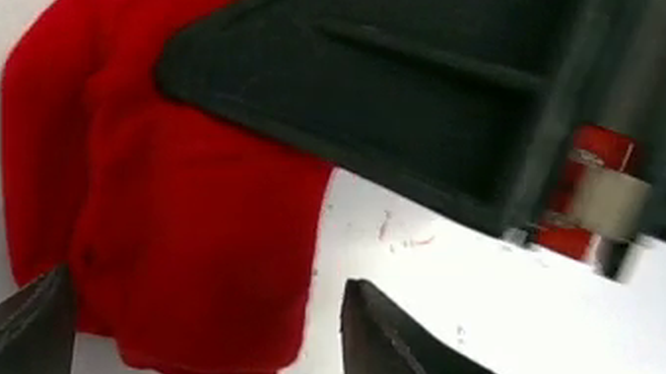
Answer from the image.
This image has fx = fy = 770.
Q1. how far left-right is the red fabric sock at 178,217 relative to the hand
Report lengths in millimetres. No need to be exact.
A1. Maybe 6 mm to the left.

